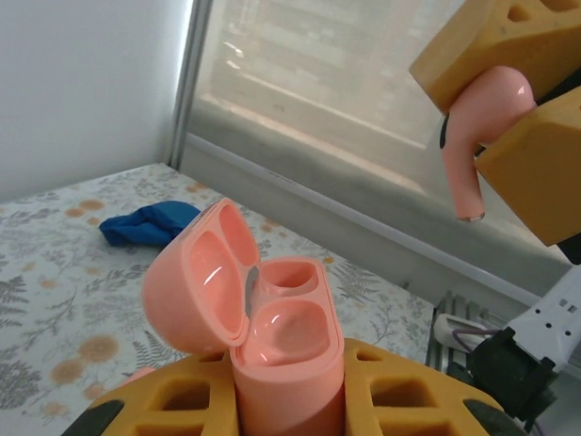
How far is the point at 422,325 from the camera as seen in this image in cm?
66.6

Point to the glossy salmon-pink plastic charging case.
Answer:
(281, 340)

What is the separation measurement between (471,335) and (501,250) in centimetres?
23.9

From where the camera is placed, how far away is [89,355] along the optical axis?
1.358 ft

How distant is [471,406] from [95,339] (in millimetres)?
471

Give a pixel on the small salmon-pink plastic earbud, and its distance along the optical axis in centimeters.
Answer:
[478,121], 7.5 centimeters

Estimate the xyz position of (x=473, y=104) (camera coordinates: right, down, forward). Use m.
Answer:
(0.037, -0.023, 0.075)

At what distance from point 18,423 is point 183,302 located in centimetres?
39.9

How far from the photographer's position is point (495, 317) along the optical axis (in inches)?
30.12

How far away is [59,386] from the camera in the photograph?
37.3cm

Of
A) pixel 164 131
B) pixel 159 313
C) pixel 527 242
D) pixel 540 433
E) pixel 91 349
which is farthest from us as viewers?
pixel 164 131

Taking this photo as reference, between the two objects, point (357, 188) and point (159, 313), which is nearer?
point (159, 313)

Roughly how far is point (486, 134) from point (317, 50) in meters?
0.787

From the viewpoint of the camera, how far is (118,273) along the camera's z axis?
1.768ft

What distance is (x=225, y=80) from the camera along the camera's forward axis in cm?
88.8

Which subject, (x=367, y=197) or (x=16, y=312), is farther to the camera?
(x=367, y=197)

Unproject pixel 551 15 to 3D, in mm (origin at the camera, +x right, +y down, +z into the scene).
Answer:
(53, -42, 77)

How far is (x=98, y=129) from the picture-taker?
29.37 inches

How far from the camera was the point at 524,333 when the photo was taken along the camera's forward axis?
42.6 centimetres
